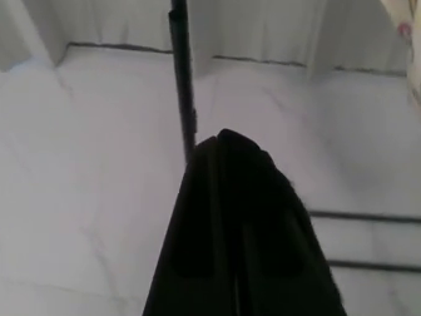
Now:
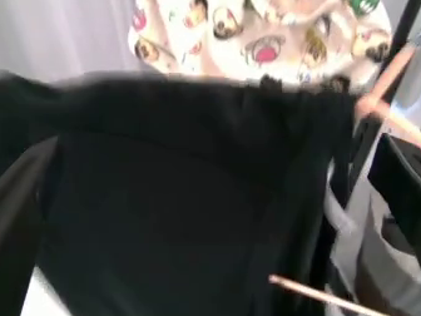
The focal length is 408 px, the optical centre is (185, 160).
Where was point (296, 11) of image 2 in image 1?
out of view
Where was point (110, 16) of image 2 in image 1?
out of view
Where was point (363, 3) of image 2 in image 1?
out of view
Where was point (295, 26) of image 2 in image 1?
out of view
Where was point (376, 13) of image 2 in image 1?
out of view
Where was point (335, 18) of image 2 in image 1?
out of view
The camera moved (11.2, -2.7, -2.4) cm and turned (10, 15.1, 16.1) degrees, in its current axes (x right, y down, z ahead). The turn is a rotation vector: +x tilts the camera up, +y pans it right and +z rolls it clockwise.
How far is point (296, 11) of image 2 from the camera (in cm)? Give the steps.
Match in image 1: out of view, so can't triangulate
Depth: about 47.2 cm
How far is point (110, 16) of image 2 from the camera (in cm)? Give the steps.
Match in image 1: out of view, so can't triangulate
Depth: about 122.4 cm
